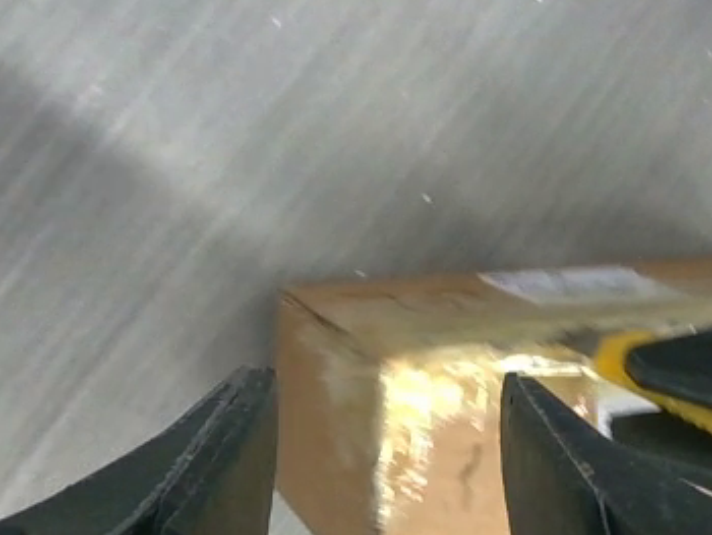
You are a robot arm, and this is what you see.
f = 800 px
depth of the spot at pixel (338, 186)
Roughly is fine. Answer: About 26 centimetres.
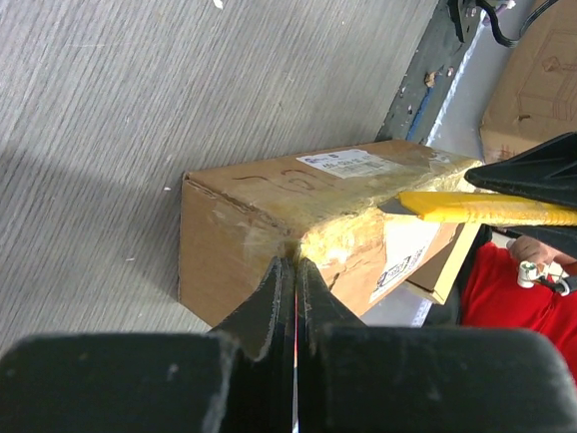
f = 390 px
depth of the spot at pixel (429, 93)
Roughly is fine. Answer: About 37 centimetres.
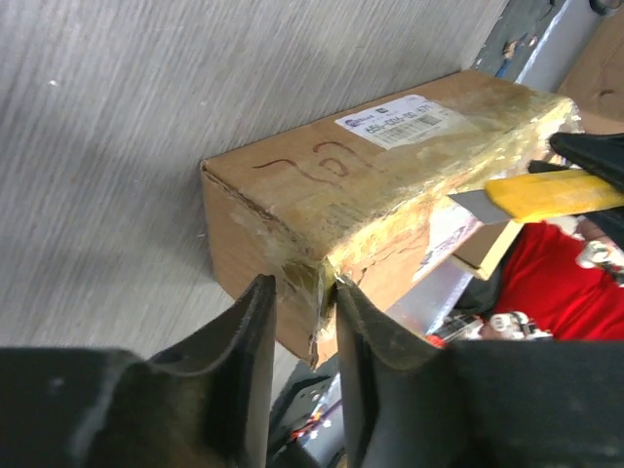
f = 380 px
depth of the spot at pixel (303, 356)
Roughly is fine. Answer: About 16 centimetres.
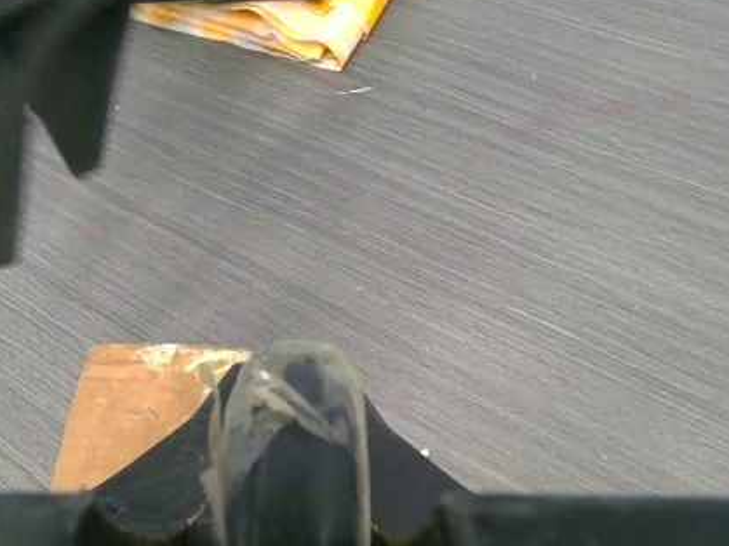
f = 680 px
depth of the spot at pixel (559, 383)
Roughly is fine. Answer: About 34 centimetres.
